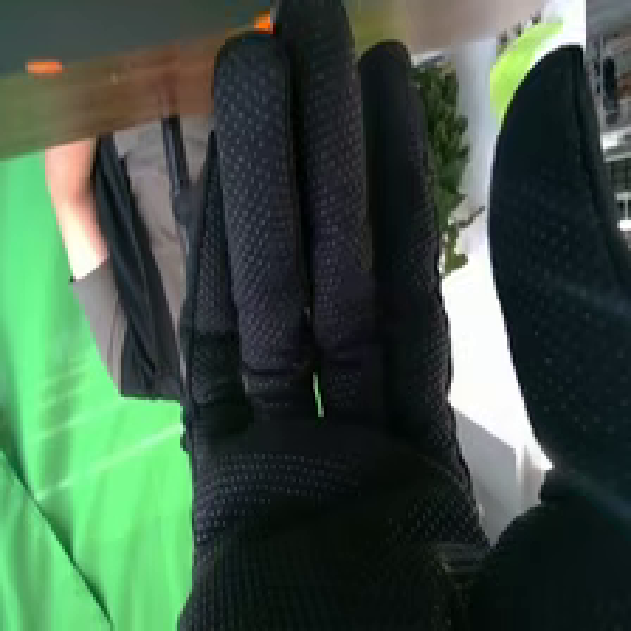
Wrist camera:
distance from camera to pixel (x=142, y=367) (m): 0.779
